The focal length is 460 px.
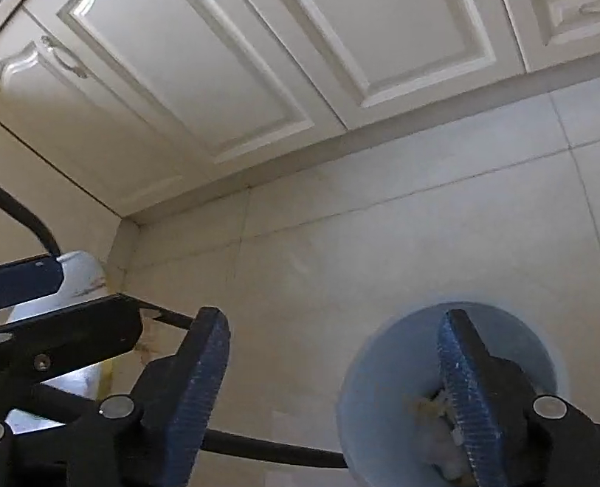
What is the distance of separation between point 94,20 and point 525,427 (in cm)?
91.7

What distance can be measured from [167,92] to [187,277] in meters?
0.475

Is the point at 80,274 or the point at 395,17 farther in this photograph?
the point at 395,17

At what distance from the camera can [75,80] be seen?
0.874 metres

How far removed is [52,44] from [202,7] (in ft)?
1.172

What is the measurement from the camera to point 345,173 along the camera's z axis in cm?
101.6

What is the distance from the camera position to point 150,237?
4.423 ft

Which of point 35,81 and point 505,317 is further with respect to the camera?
point 35,81

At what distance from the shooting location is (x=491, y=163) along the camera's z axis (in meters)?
0.808

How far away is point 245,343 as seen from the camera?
0.936 metres

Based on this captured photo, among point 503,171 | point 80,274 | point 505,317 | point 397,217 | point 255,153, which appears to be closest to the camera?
point 505,317

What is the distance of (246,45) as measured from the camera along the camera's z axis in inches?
30.60

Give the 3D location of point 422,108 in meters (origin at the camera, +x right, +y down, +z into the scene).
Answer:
(0.251, -0.277, 0.885)

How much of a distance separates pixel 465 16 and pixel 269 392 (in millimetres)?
770

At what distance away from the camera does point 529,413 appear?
0.075 m

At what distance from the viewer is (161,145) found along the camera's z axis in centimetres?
104.6

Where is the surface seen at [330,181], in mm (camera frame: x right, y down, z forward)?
(70, -140, 1029)

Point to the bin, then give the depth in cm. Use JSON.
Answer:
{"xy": [376, 379], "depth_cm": 52.0}
